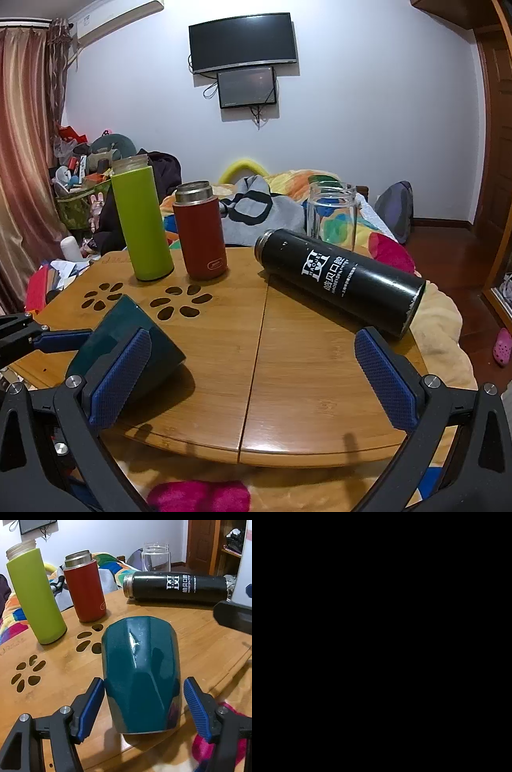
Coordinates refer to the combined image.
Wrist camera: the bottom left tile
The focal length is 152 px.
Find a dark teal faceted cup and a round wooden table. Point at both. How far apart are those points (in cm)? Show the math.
Dark teal faceted cup: pixel (142, 677), depth: about 9.6 cm
Round wooden table: pixel (207, 640), depth: about 21.7 cm
Offset across the image: about 9.8 cm
Depth offset = 21.7 - 9.6 = 12.1 cm
Straight-line distance = sqrt(offset across the image^2 + depth offset^2) = sqrt(9.8^2 + 12.1^2) = 15.6 cm
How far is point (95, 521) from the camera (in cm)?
124.9
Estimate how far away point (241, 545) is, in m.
1.056
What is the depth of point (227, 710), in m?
0.068
